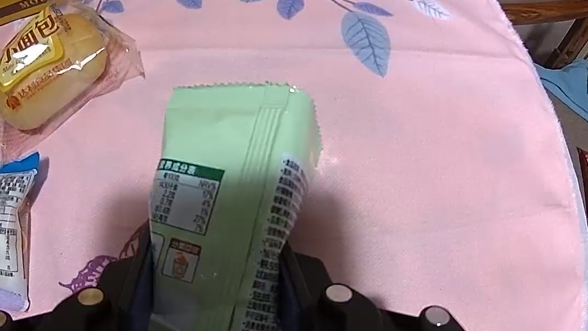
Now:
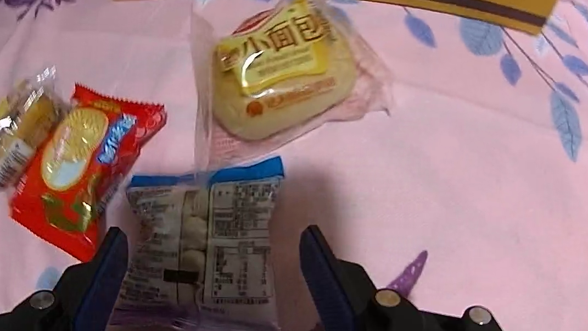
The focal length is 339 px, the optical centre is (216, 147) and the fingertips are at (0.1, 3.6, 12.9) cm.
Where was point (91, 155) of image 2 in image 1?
out of view
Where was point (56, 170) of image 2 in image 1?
out of view
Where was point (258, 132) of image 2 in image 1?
[30, 121]
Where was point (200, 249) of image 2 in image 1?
out of view
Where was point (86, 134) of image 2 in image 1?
out of view
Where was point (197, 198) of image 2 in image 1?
out of view
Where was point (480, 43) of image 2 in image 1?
out of view
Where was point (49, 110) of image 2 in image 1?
out of view
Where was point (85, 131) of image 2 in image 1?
out of view
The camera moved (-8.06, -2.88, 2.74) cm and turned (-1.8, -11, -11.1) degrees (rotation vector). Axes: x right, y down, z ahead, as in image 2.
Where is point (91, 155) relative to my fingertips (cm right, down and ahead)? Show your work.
In image 1: out of view, so can't triangulate
Depth ≈ 14.8 cm
Right of the camera ≈ -5.7 cm
Down from the camera ≈ 0.4 cm
Offset = (right, down, depth) − fingertips = (-5.7, 0.4, 14.8) − (0.1, 3.6, 12.9) = (-5.8, -3.2, 1.9) cm
Between the fingers? no
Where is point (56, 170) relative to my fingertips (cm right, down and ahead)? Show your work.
In image 1: out of view, so can't triangulate
Depth ≈ 14.9 cm
Right of the camera ≈ -7.6 cm
Down from the camera ≈ 1.1 cm
Offset = (right, down, depth) − fingertips = (-7.6, 1.1, 14.9) − (0.1, 3.6, 12.9) = (-7.7, -2.5, 2.0) cm
Between the fingers? no
